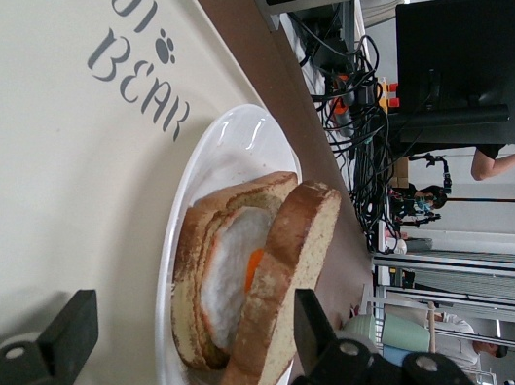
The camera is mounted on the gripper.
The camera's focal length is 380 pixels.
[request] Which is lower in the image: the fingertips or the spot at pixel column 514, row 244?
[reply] the fingertips
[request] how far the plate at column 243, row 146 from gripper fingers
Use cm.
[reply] around 12.7 cm
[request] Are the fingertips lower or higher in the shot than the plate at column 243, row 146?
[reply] lower
